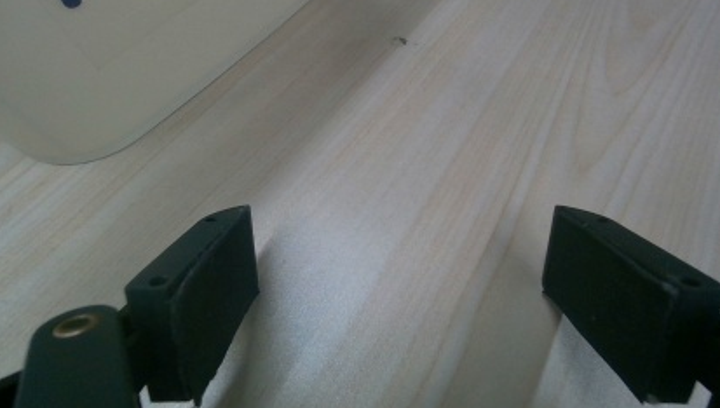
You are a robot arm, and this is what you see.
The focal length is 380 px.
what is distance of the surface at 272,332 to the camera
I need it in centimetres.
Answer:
Roughly 9.8 centimetres.
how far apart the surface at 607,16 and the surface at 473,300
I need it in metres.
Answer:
~0.145 metres
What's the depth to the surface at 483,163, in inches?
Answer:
Approximately 4.9 inches.
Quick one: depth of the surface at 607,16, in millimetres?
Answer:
About 162 millimetres from the camera.
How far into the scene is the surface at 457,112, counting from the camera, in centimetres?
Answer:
Looks like 13.5 centimetres.
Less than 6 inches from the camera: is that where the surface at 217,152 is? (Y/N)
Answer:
Y.
